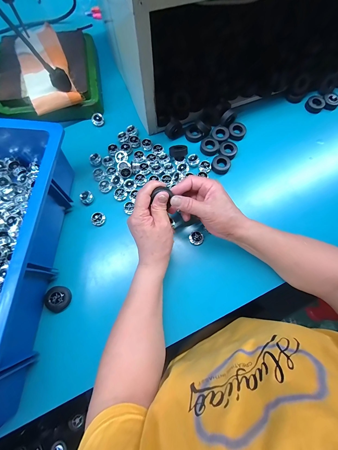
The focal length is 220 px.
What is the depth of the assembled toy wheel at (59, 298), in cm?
35.3
